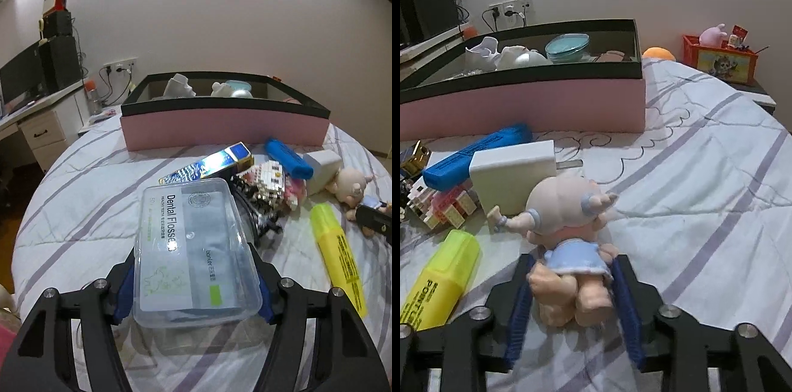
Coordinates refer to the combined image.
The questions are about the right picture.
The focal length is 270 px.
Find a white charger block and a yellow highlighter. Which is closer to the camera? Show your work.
White charger block: pixel (512, 176), depth ~ 14.0 cm
Yellow highlighter: pixel (438, 280), depth ~ 11.6 cm
Compare the depths: 11.6 < 14.0
Answer: yellow highlighter
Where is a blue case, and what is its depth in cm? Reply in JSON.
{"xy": [454, 170], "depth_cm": 14.5}
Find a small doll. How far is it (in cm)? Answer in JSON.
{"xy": [569, 241], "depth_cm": 11.7}
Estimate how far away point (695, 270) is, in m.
0.114
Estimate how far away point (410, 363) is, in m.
0.053
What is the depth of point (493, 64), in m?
0.315
